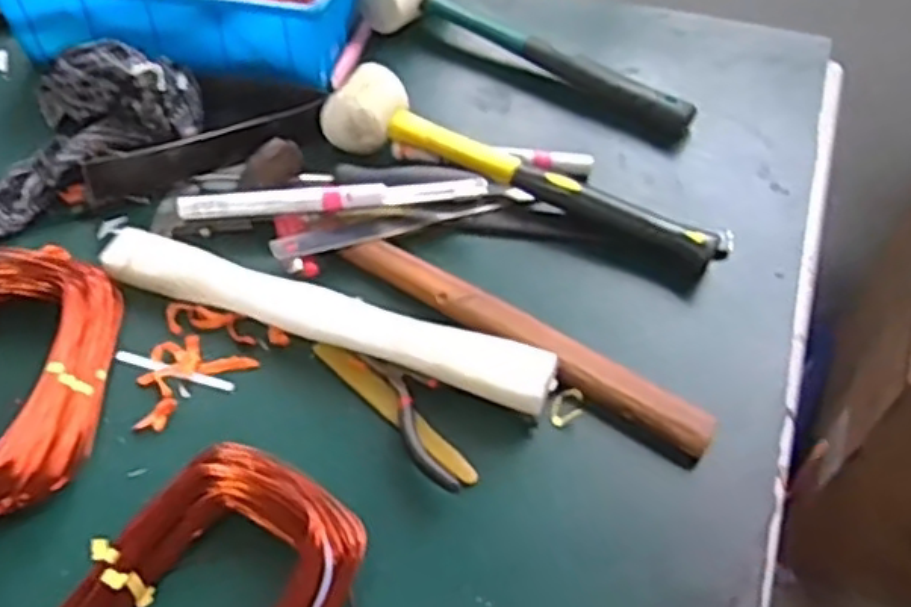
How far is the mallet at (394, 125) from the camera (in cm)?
59.5
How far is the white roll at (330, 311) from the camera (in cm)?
54.0
